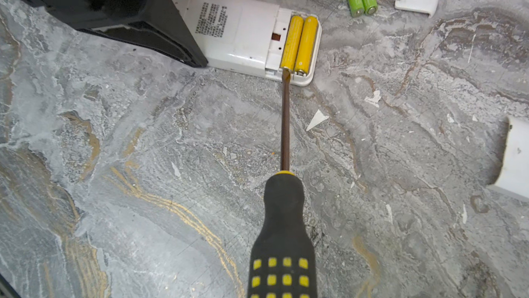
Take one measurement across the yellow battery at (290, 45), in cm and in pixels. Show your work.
Physical size ≈ 4.1 cm
Edge pixels: (286, 68), (297, 15)
Apparent size = √((297 − 286)² + (68 − 15)²) = 54 px
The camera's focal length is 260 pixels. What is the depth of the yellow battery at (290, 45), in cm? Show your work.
Distance = focal length × physical size ÷ apparent size = 260 × 4.1 ÷ 54 = 19.7 cm
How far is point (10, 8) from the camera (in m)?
0.21
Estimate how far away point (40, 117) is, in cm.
19.4
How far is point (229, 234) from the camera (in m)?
0.18
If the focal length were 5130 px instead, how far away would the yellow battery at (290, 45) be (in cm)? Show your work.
Distance = focal length × physical size ÷ apparent size = 5130 × 4.1 ÷ 54 = 389.5 cm
